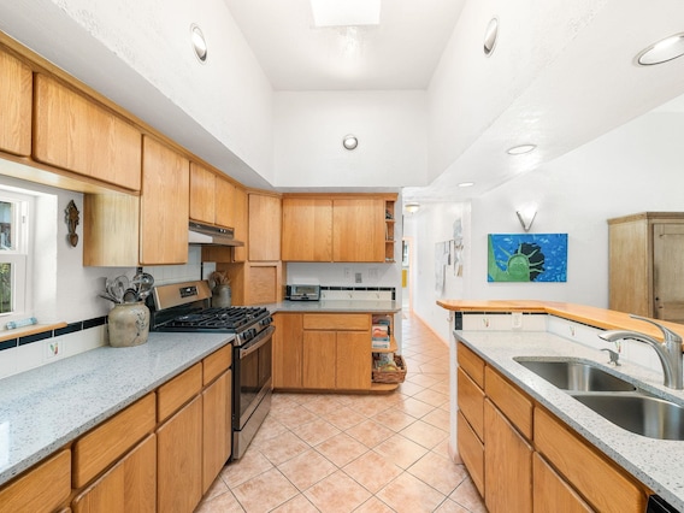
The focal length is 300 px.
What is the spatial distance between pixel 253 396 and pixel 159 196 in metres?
1.57

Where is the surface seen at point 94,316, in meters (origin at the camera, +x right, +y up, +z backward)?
(-1.42, -0.34, -1.73)

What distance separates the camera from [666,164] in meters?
3.85

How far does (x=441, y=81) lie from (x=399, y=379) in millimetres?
2882

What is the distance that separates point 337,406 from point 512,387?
190 cm

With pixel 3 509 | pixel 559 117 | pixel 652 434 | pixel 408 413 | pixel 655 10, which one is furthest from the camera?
pixel 408 413

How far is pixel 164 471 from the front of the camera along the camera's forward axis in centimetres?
135

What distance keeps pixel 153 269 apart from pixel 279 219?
149 centimetres

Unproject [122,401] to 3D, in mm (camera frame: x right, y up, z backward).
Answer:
(-800, -529, -1095)

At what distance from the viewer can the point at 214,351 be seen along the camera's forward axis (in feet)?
5.88

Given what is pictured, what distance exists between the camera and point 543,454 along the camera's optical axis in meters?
1.13

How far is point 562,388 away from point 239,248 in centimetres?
281

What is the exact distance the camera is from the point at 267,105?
118 inches

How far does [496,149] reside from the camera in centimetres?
206

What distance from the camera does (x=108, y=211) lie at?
1.67 meters

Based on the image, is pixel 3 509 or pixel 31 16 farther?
pixel 31 16

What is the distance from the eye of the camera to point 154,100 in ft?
4.82

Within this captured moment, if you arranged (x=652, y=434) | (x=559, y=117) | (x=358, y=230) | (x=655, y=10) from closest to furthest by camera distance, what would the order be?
(x=655, y=10), (x=652, y=434), (x=559, y=117), (x=358, y=230)

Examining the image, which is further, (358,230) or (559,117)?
(358,230)

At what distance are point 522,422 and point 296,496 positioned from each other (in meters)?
1.37

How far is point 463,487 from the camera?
184 centimetres

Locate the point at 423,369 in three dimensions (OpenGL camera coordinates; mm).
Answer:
(1060, -1466, -3846)
